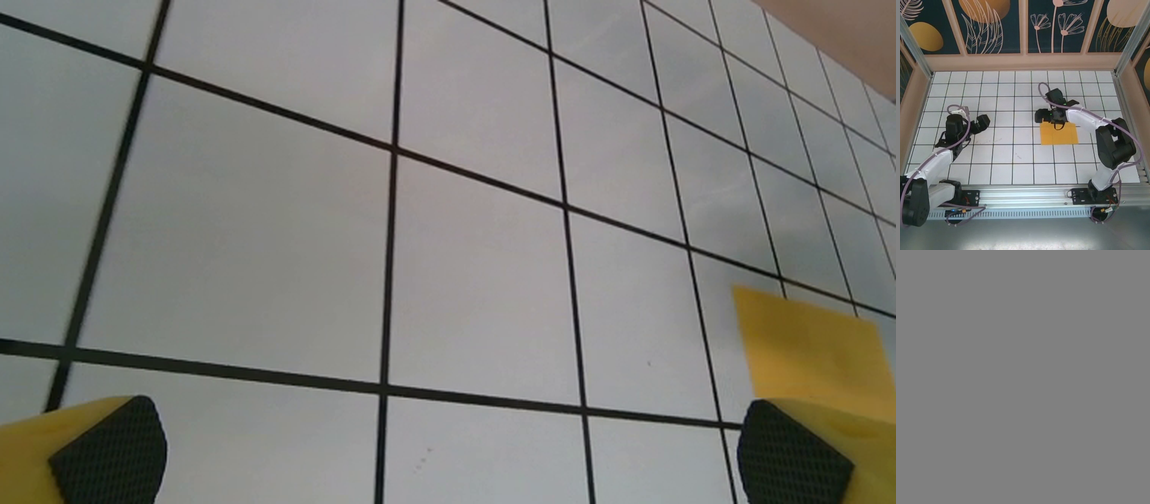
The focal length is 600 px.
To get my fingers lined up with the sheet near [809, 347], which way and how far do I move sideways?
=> right 24.0 cm
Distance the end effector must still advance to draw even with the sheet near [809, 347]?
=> 24.3 cm
